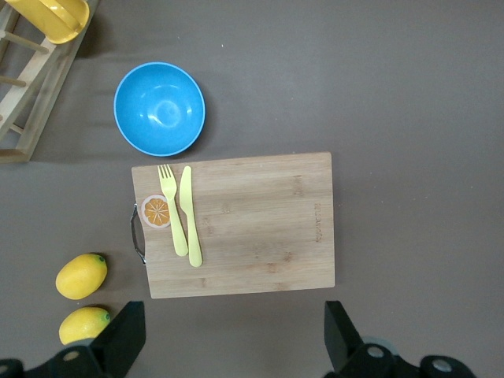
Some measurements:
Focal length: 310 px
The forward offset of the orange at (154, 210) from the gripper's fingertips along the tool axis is 35 cm.
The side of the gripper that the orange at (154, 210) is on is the left.
